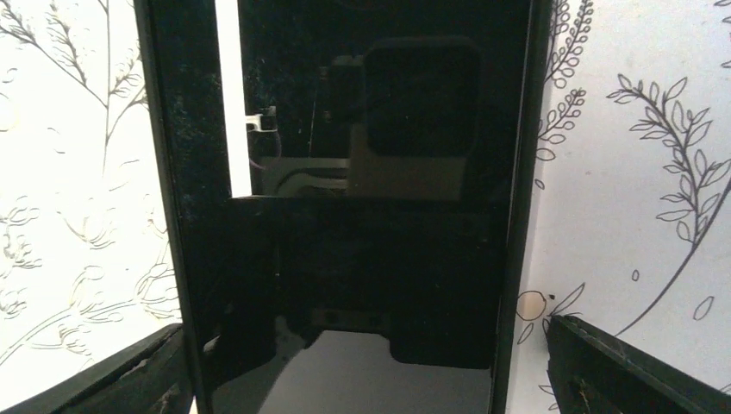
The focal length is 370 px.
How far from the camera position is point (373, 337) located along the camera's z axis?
3.83 inches

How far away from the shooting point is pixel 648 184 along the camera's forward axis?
8.3 cm

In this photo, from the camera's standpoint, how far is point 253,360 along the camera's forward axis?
0.102 metres

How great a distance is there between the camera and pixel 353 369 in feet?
0.330

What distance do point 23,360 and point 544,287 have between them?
0.482 ft

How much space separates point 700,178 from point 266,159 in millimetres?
98

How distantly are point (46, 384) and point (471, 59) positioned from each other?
0.147 meters

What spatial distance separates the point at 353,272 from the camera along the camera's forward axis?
92 mm

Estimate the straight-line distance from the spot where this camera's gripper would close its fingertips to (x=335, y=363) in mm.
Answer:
14

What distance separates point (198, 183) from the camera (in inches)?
3.46

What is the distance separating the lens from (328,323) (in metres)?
0.097

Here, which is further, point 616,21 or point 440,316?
point 440,316

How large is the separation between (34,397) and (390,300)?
69 millimetres

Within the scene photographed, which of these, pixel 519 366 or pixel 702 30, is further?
pixel 519 366

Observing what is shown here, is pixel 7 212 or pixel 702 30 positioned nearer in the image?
pixel 702 30

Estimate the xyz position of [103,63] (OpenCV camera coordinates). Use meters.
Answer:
(-0.059, -0.033, 0.082)

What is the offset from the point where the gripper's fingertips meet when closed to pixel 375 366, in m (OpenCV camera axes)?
(0.000, 0.009, 0.005)

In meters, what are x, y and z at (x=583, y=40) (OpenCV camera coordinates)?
(0.044, -0.035, 0.075)

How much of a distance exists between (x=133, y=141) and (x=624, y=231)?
118 mm

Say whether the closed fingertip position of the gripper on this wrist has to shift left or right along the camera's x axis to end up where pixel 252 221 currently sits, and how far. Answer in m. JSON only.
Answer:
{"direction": "left", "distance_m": 0.030}

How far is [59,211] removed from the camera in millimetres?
93

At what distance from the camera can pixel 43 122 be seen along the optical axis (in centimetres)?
8.7

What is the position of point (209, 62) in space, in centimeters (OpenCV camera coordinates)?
(-3.4, -3.2, 8.0)

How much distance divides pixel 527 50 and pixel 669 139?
0.123 ft
